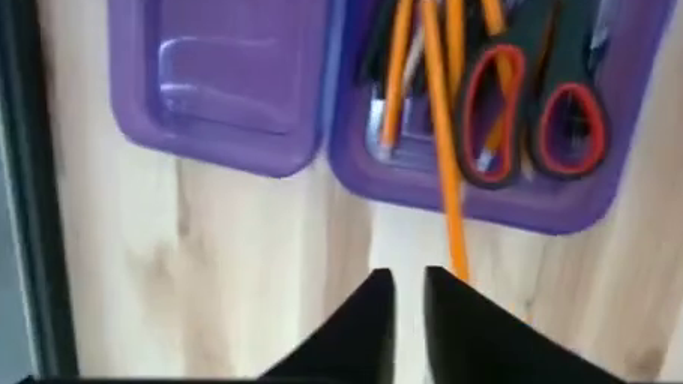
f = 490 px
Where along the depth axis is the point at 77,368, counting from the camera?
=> Approx. 39.4 centimeters
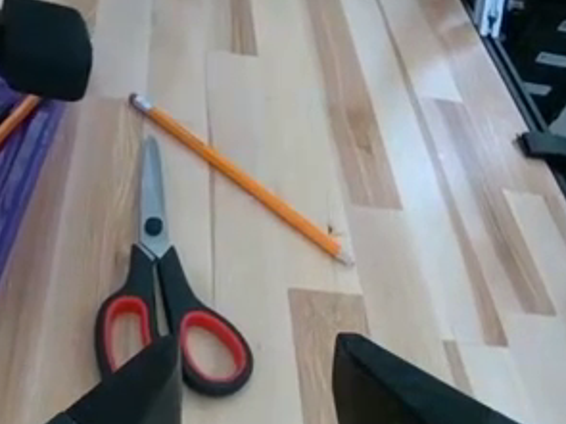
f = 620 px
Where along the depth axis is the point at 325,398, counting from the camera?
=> Approx. 31.6 centimeters
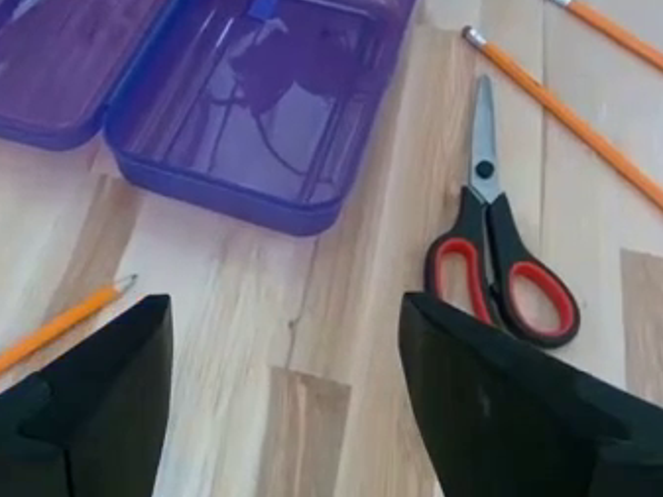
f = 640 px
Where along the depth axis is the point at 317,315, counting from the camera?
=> Approx. 33.2 centimeters
